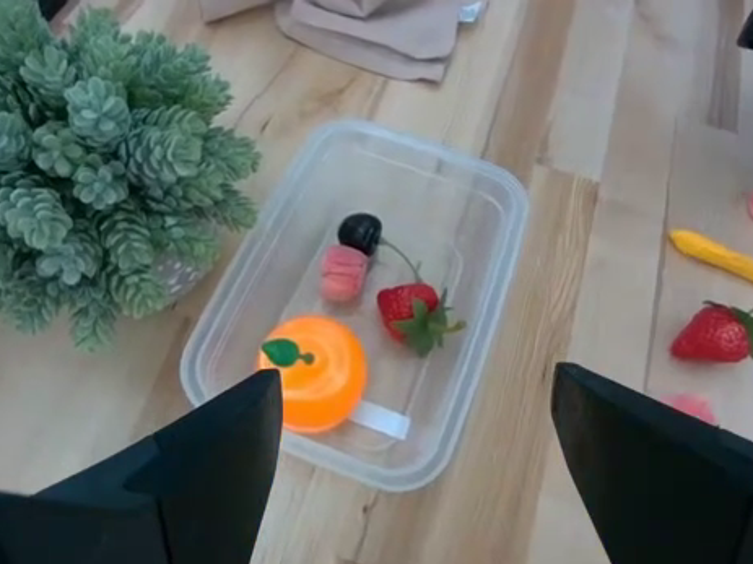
1. To drag the strawberry at x=724, y=335 toward the middle of the image, which side of it do you hold, left or right?
left
2. If you had to point to where the strawberry at x=724, y=335 isn't, would you point left or right of centre?
left
3. If the image were displayed upside down on a monitor, which of the small yellow pepper at x=703, y=249 or the strawberry at x=724, y=335 would a viewer see further up the screen?
the strawberry
